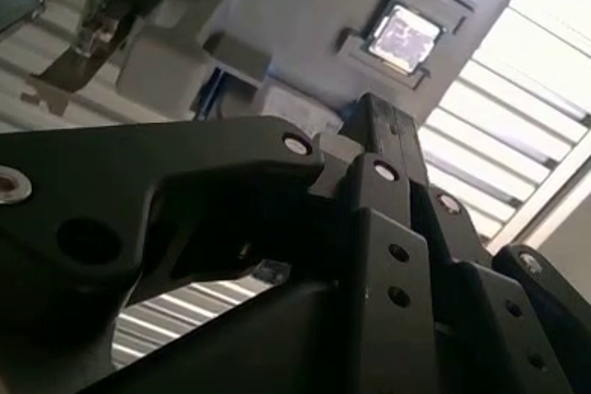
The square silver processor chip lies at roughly 35 cm from the camera.
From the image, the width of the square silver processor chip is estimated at 3 cm.
